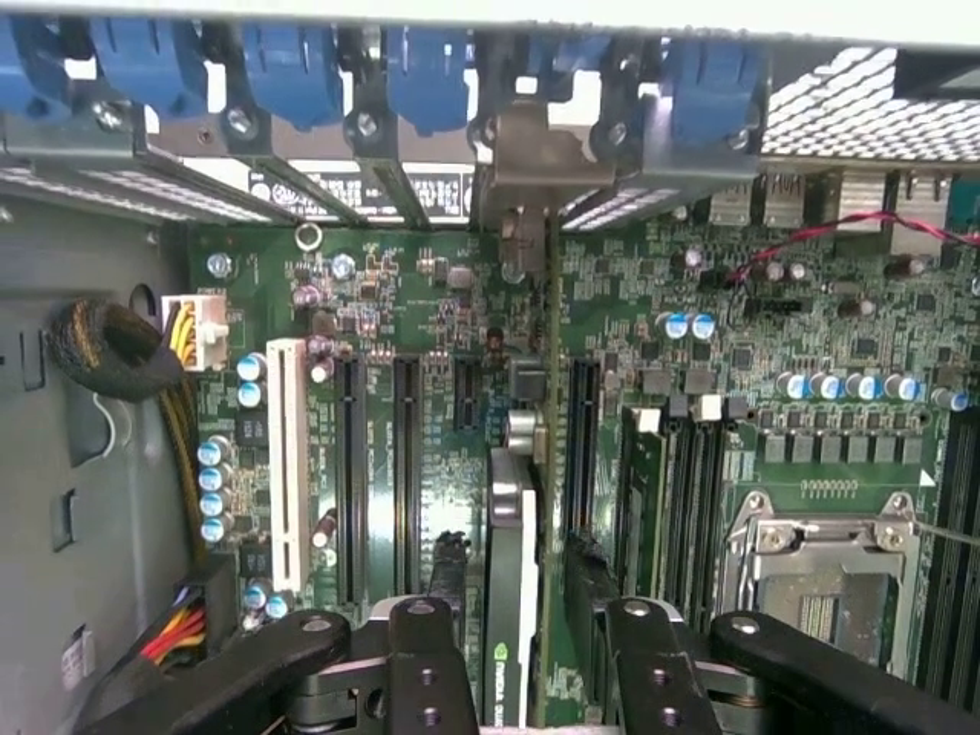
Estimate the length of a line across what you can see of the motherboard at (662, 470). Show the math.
Actual span ≈ 27.0 cm
Endpoints: (202, 479), (942, 465)
Apparent span = √((942 − 202)² + (479 − 465)²) = 740 px
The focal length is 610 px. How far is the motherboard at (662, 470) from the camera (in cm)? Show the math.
Depth = focal length × actual span ÷ apparent span = 610 × 27.0 ÷ 740 = 22.3 cm
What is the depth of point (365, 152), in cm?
9.9
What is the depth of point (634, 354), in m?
0.215
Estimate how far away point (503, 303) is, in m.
0.210
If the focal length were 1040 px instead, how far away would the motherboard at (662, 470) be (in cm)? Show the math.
Depth = focal length × actual span ÷ apparent span = 1040 × 27.0 ÷ 740 = 37.9 cm
